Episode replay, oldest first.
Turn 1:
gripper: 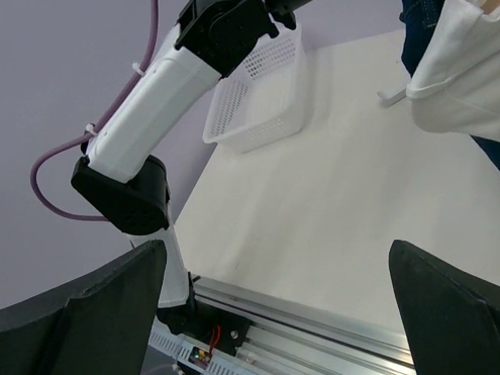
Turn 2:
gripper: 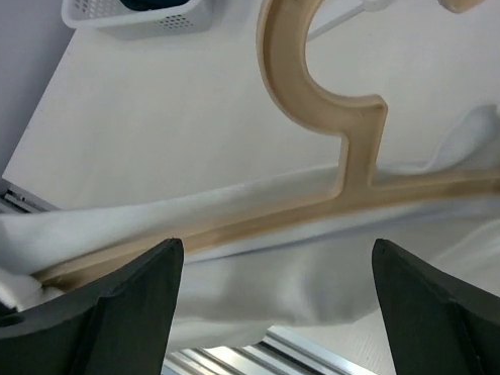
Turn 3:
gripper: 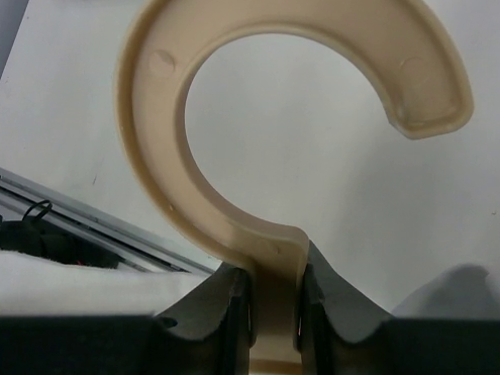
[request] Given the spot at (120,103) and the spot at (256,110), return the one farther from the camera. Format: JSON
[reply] {"result": "spot at (256,110)"}
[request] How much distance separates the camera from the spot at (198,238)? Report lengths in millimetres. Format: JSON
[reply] {"result_mm": 105}
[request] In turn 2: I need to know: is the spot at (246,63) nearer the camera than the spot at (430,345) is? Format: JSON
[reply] {"result": false}
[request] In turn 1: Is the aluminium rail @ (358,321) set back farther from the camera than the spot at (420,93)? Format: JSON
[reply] {"result": true}
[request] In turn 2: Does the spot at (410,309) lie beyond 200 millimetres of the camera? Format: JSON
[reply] {"result": false}
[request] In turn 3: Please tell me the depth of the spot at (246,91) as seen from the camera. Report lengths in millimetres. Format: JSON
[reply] {"result_mm": 595}
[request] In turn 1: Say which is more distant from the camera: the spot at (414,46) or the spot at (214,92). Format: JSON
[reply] {"result": "spot at (214,92)"}
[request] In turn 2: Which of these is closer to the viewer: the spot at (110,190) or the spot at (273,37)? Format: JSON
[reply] {"result": "spot at (273,37)"}
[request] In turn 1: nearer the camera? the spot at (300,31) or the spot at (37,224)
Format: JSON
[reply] {"result": "spot at (37,224)"}
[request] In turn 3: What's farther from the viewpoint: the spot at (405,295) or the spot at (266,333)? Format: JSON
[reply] {"result": "spot at (405,295)"}
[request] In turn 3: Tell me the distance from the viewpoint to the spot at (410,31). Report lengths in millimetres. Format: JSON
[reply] {"result_mm": 82}
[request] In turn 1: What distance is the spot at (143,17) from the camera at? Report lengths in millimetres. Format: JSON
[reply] {"result_mm": 997}
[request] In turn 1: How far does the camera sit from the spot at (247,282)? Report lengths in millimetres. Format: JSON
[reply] {"result_mm": 784}
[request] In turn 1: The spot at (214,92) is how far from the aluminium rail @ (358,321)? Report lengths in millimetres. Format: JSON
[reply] {"result_mm": 799}
